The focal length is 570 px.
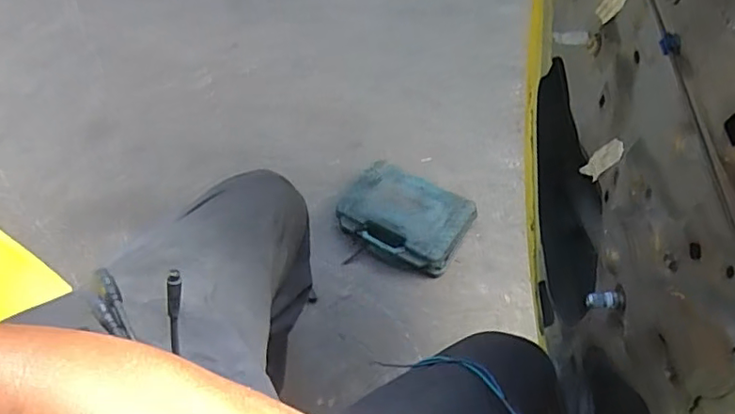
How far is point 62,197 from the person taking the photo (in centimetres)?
122.9

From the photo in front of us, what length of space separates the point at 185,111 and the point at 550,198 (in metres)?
0.878

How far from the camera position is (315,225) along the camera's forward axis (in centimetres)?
113.9

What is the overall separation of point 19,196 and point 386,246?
0.780 metres

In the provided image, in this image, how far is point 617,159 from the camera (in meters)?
0.469

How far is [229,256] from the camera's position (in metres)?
0.553

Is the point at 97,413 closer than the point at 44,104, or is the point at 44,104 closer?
the point at 97,413

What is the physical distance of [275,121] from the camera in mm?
1279

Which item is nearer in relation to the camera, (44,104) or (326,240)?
(326,240)

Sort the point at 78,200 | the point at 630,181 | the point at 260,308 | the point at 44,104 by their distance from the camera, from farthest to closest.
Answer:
the point at 44,104 → the point at 78,200 → the point at 260,308 → the point at 630,181

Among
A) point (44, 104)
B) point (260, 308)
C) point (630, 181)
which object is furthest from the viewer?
point (44, 104)

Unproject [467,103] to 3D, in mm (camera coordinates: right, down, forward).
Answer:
(239, -246, 1349)

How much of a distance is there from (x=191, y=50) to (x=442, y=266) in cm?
74.0

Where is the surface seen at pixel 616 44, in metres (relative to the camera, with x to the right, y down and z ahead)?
(0.209, -0.136, 0.471)

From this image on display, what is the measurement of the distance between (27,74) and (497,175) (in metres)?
1.155

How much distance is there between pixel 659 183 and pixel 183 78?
1150mm

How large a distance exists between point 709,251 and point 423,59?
4.033 ft

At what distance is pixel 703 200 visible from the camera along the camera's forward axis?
33.2 centimetres

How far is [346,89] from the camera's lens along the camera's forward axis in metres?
1.364

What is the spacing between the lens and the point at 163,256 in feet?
1.689

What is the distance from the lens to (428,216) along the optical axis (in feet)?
3.567

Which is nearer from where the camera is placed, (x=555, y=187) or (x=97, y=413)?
(x=97, y=413)

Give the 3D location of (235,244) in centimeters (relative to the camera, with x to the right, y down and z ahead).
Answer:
(-12.8, 3.6, 56.5)
